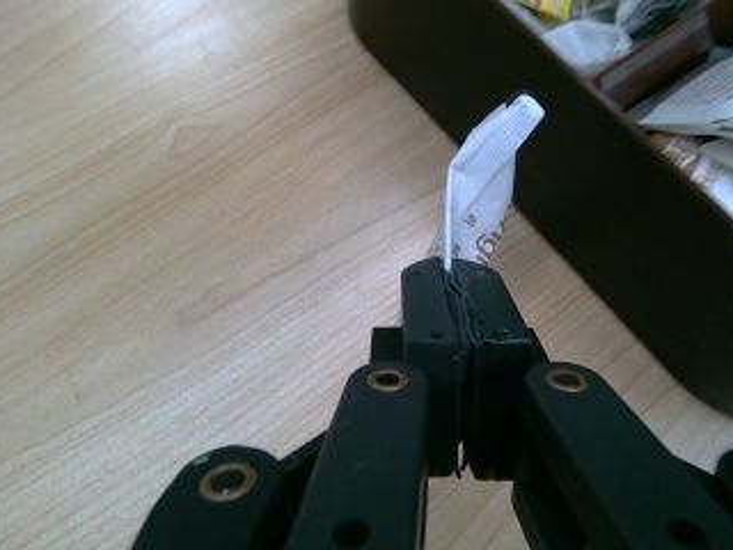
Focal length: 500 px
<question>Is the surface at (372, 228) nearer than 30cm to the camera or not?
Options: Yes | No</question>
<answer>Yes</answer>
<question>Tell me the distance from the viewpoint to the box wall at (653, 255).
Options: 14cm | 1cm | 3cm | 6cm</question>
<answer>14cm</answer>
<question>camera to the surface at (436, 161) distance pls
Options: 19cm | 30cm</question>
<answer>19cm</answer>
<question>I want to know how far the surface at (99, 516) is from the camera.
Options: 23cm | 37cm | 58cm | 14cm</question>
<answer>14cm</answer>
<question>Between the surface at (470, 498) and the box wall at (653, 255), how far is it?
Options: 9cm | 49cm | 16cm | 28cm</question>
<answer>9cm</answer>
